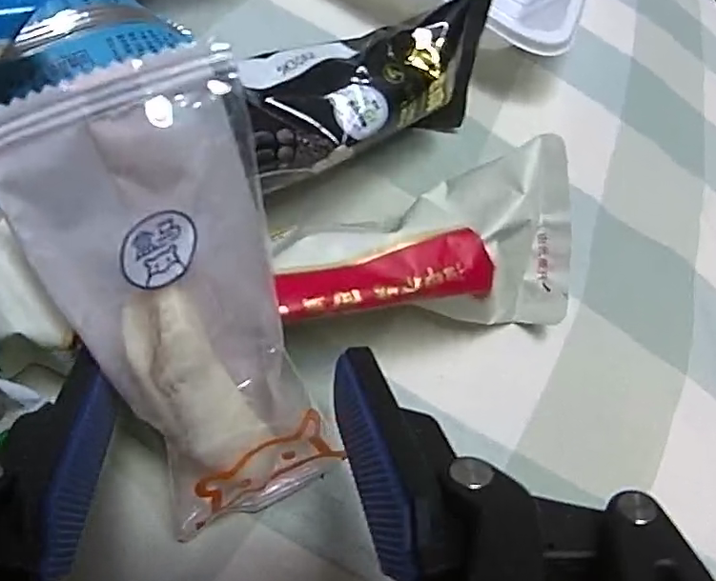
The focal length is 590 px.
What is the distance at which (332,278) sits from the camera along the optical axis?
0.424 feet

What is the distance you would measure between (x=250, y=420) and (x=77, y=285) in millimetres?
46

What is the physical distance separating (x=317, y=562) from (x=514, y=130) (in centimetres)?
16.3

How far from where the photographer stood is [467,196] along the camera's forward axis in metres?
0.149

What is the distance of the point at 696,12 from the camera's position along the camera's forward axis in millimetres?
312

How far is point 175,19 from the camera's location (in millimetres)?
185

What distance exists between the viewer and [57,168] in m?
0.079

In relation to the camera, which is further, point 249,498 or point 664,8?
point 664,8

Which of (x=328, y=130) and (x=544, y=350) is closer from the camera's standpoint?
(x=328, y=130)

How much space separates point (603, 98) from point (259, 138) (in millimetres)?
176

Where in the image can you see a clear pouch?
[170,258]

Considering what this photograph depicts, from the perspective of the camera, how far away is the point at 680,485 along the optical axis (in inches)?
6.79

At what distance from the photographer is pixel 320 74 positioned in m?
0.148

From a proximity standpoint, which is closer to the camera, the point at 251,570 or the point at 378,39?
the point at 251,570

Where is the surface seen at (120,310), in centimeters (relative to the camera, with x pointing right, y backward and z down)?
(-4.0, -9.4, 0.4)

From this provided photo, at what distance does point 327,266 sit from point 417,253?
0.070 ft

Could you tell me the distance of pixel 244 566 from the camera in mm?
133

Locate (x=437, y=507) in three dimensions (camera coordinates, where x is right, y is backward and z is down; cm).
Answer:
(1.2, -8.0, 3.1)
